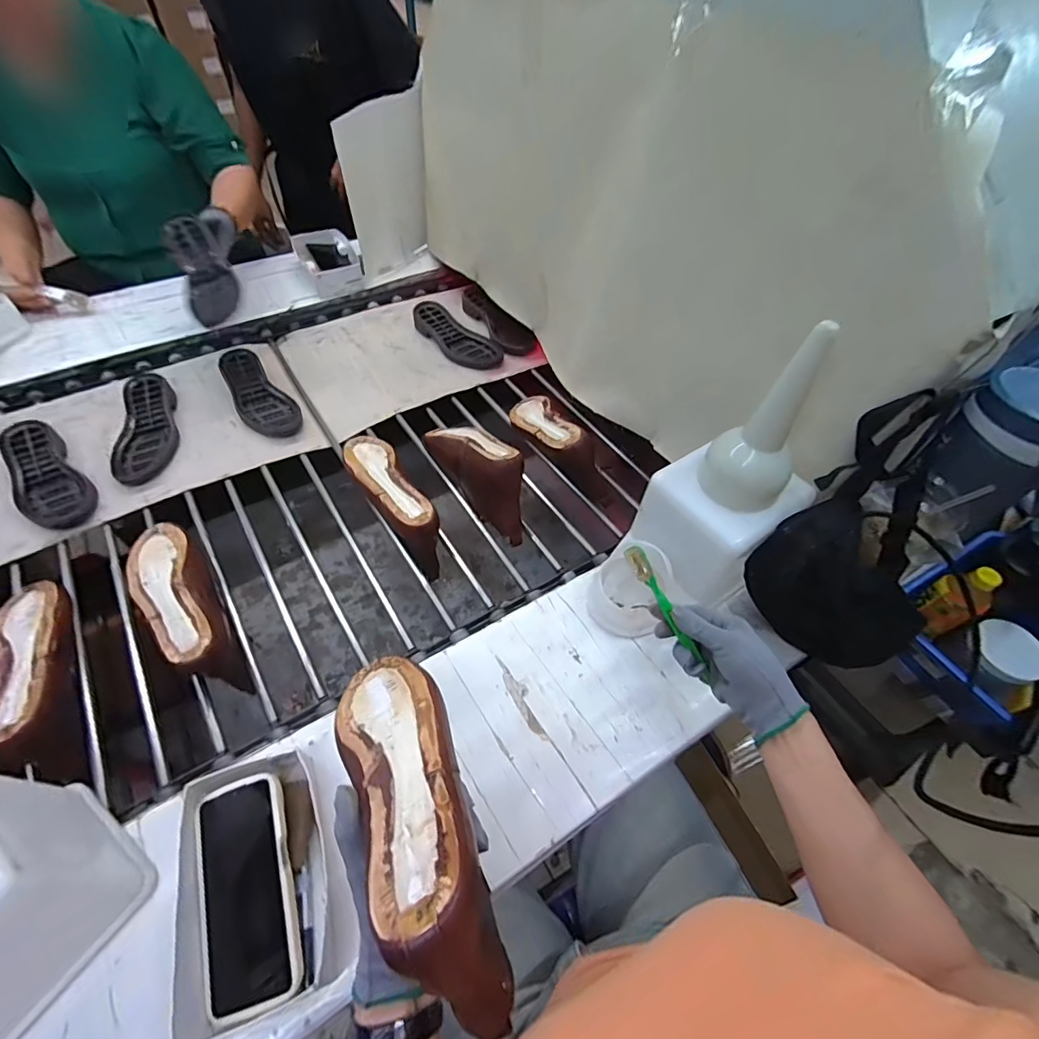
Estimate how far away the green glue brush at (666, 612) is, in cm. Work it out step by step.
Edges: (630, 547), (708, 680)
Real span parallel to the image plane ≈ 15.5 cm
Span in the image = √((708 − 630)² + (680 − 547)²) = 154 px
Focal length ≈ 480 px
Distance from the camera = focal length × real span / span in the image = 480 × 15.5 / 154 = 48.3 cm
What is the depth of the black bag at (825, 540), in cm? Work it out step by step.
Edges: (908, 395), (864, 668)
Real span parallel to the image plane ≈ 28.7 cm
Span in the image = √((908 − 864)² + (668 − 395)²) = 277 px
Distance from the camera = focal length × real span / span in the image = 480 × 28.7 / 277 = 49.7 cm
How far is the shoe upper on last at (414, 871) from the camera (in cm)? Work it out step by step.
Edges: (383, 659), (476, 1038)
Real span parallel to the image plane ≈ 27.5 cm
Span in the image = √((476 − 383)² + (1038 − 659)²) = 390 px
Distance from the camera = focal length × real span / span in the image = 480 × 27.5 / 390 = 33.8 cm
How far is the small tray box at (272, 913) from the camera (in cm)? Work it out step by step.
Edges: (263, 758), (261, 1038)
Real span parallel to the image plane ≈ 24.9 cm
Span in the image = √((263 − 261)² + (1038 − 758)²) = 280 px
Distance from the camera = focal length × real span / span in the image = 480 × 24.9 / 280 = 42.7 cm
